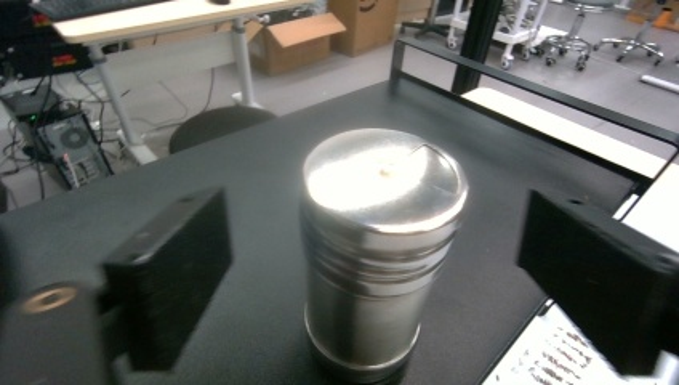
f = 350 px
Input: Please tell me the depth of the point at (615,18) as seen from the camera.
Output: It's about 3.479 metres away.
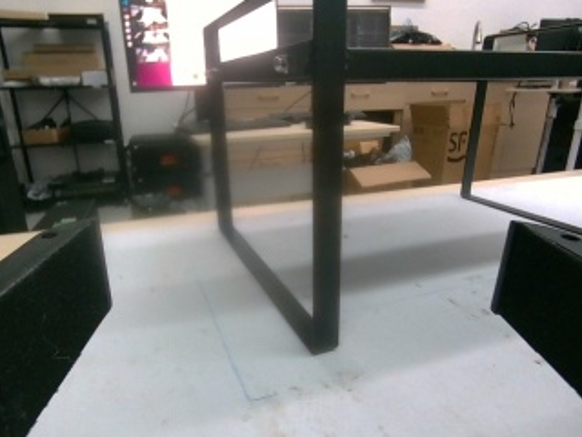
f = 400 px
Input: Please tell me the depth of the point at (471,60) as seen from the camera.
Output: It's about 0.196 metres away.
